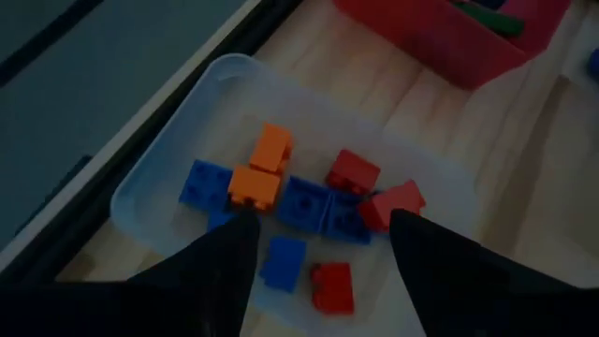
Question: If someone accidentally deleted half the image and the small blue cube seen at (204, 195) survived, which half went, right or left?
A) left B) right
Answer: B

Question: Which sideways nudge to the small blue cube seen at (204, 195) is the risky one with the red block seen at (352, 176) nearby, left or right from the camera's view?
A) right B) left
Answer: A

